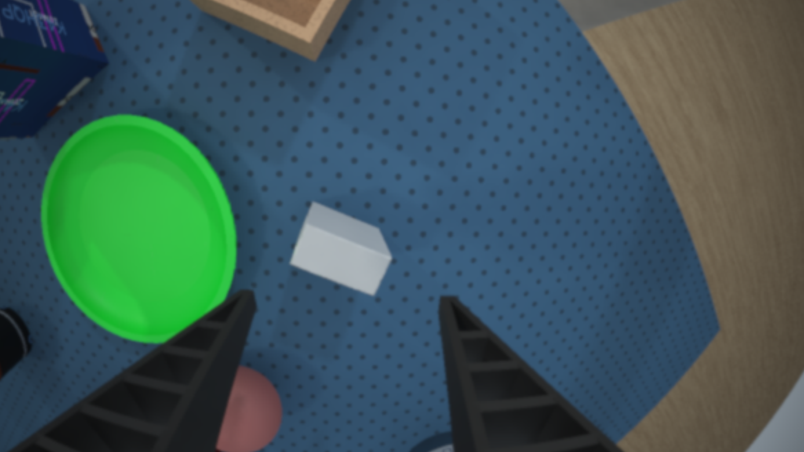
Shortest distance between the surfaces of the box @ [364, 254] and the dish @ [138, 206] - 3.3 centimetres
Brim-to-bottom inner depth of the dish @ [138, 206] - 1.8 centimetres
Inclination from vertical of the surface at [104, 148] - 56°
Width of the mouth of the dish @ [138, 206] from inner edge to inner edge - 12.5 centimetres
